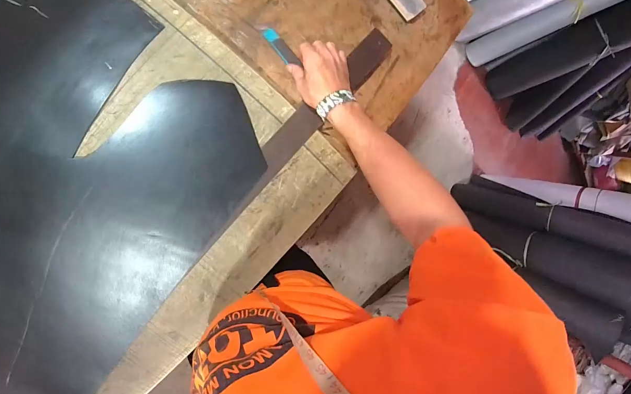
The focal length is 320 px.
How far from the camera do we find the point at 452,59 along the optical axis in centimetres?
162.5

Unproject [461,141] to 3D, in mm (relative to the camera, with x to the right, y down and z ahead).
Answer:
(857, -307, 1699)

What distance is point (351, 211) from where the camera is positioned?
1470mm

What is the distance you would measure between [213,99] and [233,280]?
0.988 feet

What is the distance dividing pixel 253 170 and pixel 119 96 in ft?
0.821

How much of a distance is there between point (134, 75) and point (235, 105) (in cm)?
17.4

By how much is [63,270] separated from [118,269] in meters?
0.109

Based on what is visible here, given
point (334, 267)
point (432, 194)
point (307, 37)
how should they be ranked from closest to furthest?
point (432, 194)
point (307, 37)
point (334, 267)

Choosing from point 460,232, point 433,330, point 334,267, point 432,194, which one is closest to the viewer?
point 433,330

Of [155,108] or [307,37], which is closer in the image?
[155,108]

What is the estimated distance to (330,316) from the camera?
14.78 inches

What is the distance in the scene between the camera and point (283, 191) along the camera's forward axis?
52.6cm

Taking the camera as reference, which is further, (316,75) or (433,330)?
(316,75)

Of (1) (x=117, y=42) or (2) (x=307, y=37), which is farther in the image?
(2) (x=307, y=37)

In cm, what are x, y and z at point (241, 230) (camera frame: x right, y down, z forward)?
(-12.1, 5.6, 51.1)

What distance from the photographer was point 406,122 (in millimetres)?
1541

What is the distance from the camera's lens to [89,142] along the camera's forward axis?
40.8 centimetres

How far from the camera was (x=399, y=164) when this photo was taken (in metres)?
0.403

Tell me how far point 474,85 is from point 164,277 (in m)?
1.869

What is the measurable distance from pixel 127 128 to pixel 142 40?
14.7 cm

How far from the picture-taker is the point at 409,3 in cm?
55.7

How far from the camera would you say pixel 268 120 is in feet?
1.635

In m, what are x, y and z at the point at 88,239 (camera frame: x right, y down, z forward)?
(-0.367, 0.074, 0.423)
